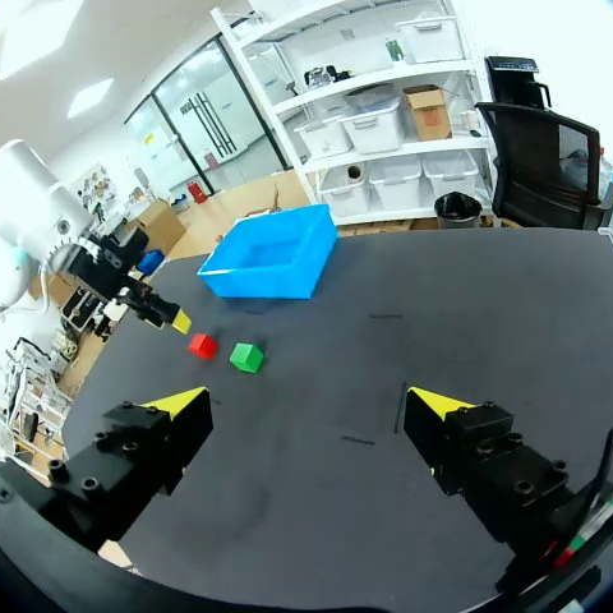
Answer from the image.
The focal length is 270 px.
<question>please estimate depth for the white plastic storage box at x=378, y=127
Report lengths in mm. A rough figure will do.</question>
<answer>Depth: 1082 millimetres.</answer>
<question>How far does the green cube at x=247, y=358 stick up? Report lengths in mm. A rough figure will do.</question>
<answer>I'd say 27 millimetres.</answer>
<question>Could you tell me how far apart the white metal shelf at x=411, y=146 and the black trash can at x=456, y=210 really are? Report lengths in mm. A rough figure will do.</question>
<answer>Just about 410 millimetres.</answer>
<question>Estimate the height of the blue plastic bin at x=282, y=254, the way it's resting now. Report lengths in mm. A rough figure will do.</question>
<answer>I'd say 72 millimetres.</answer>
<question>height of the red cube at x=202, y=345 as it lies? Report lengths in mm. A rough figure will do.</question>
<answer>Its top is 28 millimetres up.</answer>
